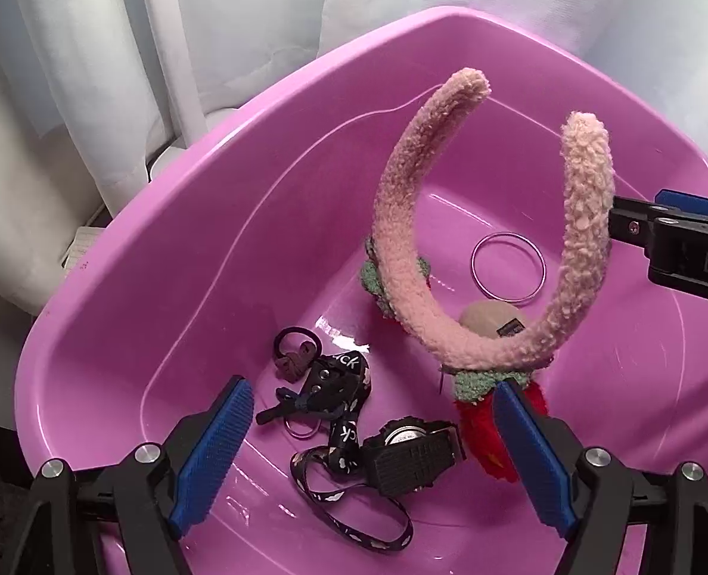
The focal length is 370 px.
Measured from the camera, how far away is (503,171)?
0.293m

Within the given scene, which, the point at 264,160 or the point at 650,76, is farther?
the point at 650,76

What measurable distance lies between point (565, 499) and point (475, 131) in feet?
0.947

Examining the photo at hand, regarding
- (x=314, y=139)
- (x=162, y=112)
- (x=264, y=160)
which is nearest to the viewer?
(x=264, y=160)

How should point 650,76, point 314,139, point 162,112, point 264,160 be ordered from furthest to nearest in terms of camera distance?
point 162,112 > point 650,76 > point 314,139 > point 264,160

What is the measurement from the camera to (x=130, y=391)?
0.132 metres

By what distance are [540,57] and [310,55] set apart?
294mm

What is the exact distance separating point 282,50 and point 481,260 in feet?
1.074

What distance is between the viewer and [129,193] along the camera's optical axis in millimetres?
293

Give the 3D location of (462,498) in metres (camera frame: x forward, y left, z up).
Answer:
(0.232, -0.079, -0.158)

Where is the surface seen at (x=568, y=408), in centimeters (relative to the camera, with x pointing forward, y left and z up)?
(23.0, -16.1, -9.2)

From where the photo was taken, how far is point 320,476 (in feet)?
0.771

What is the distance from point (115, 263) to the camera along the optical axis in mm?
103

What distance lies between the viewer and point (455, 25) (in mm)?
204

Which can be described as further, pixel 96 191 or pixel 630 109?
pixel 96 191

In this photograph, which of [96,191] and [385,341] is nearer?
[385,341]

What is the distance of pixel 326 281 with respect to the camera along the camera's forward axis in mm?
287

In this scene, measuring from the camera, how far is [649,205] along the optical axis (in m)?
0.103

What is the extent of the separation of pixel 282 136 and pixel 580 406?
0.256 m

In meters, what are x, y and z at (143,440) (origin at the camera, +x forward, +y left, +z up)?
(0.133, 0.094, -0.067)

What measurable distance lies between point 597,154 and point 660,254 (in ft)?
0.178

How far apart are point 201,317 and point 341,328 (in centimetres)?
14.0

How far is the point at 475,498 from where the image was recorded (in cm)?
23.2
